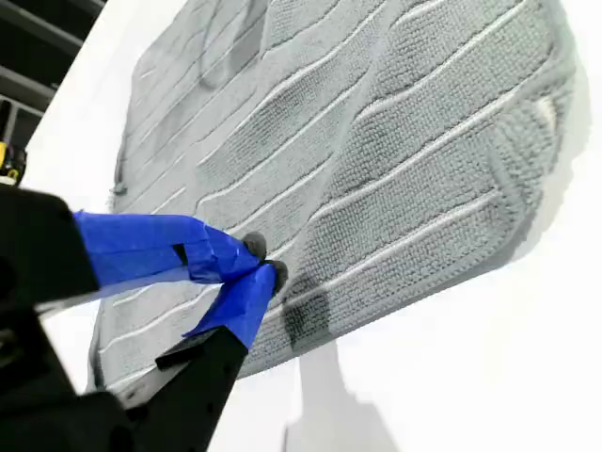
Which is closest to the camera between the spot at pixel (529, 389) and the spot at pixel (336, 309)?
the spot at pixel (529, 389)

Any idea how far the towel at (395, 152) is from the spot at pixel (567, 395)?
0.080 meters

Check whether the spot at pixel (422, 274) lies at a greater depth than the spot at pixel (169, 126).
no

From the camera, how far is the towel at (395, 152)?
0.137 meters

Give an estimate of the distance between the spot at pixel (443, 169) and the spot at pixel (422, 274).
0.032 meters

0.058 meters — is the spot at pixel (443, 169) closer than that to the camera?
no

